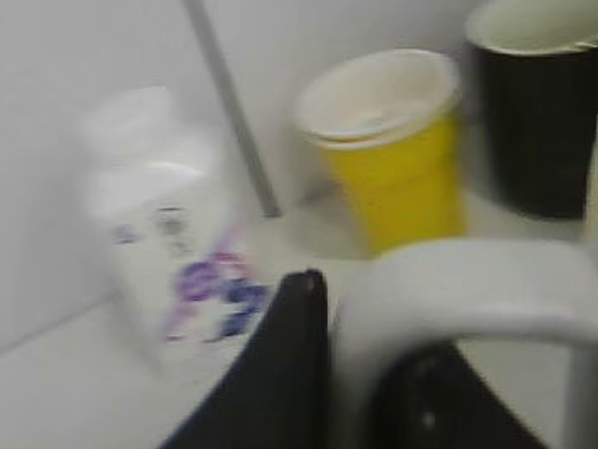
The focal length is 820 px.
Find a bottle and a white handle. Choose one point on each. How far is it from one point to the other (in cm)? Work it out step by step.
Bottle: at (162, 200), depth ≈ 33.0 cm
White handle: at (434, 293), depth ≈ 8.6 cm
Offset in the image plane ≈ 7.9 cm
Depth offset = 33.0 − 8.6 = 24.4 cm
Straight-line distance = √(offset in the image plane² + depth offset²) = √(7.9² + 24.4²) = 25.6 cm
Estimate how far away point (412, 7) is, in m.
0.46
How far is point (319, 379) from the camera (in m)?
0.09
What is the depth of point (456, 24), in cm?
47.1
